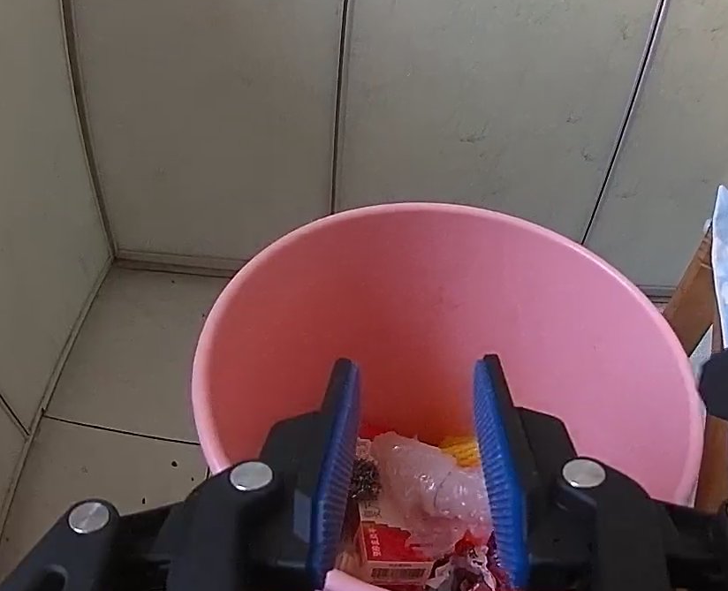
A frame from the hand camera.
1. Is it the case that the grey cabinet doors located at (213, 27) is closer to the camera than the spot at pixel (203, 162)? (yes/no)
Yes
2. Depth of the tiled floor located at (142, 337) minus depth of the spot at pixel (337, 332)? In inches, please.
19 inches
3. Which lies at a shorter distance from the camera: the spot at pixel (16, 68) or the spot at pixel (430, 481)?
The spot at pixel (430, 481)
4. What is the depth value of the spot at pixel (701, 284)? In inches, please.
13 inches
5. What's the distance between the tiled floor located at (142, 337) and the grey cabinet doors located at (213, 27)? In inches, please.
19 inches
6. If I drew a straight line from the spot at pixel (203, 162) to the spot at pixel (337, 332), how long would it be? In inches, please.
20 inches
